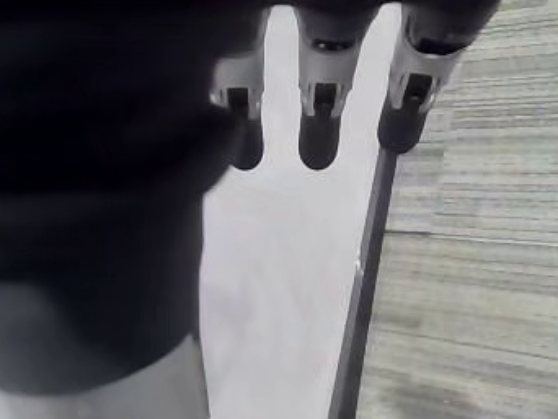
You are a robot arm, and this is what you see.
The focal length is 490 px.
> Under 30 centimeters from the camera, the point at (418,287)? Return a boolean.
false
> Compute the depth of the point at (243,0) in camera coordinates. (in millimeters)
about 60 millimeters
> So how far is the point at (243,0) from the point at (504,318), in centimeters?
about 62.8 centimeters
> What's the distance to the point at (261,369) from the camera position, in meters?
about 0.460 meters
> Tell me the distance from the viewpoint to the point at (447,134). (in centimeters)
about 72.9 centimeters
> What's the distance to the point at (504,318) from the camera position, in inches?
about 23.6 inches
